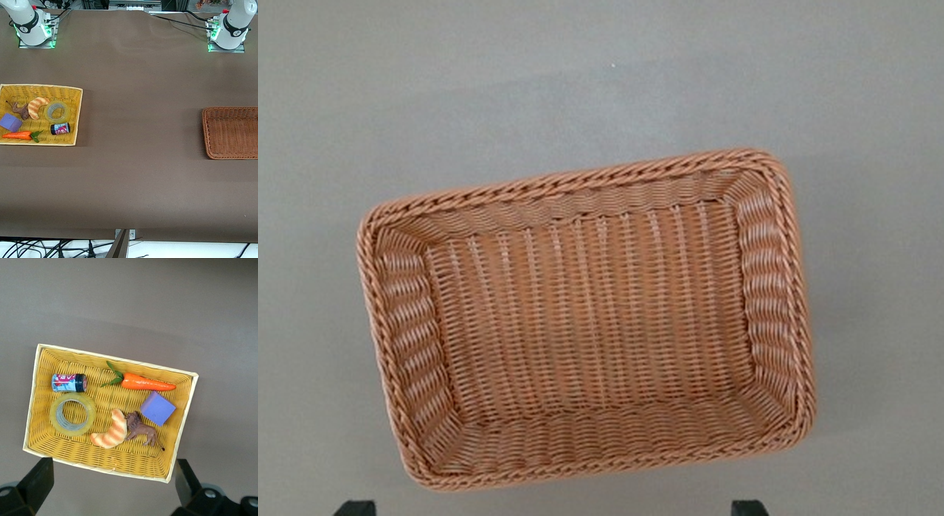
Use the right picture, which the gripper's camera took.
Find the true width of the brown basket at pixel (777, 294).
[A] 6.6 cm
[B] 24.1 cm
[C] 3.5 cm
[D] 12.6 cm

B

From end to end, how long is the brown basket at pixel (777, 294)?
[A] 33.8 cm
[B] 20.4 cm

A

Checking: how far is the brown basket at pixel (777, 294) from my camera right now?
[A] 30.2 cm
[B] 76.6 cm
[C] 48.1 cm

C

